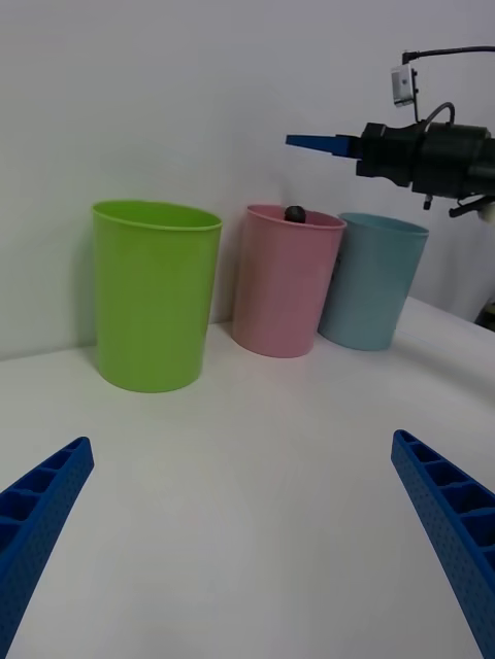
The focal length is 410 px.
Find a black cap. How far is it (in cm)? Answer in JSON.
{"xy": [296, 212], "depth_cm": 58.5}
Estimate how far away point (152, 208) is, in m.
0.537
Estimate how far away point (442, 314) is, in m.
0.943
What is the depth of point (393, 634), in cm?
29.2
